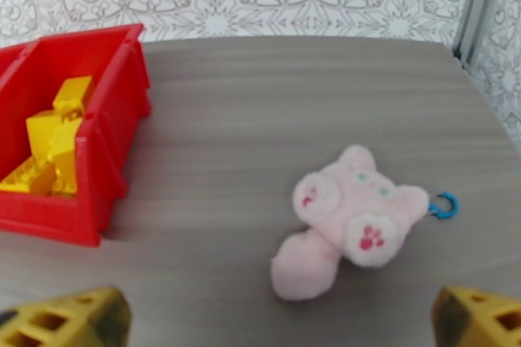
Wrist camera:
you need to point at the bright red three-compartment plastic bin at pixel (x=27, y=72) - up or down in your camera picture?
Up
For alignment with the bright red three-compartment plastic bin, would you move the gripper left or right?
Left
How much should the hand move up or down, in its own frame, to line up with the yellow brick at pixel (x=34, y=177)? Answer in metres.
Down: 0.032 meters
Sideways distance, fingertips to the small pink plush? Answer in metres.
Right: 0.038 meters
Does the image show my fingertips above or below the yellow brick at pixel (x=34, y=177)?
Below
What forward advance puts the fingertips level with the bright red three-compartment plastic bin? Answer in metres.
About 0.179 meters
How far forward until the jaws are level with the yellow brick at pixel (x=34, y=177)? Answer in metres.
About 0.109 meters
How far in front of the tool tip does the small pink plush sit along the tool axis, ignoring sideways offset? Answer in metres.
About 0.088 meters
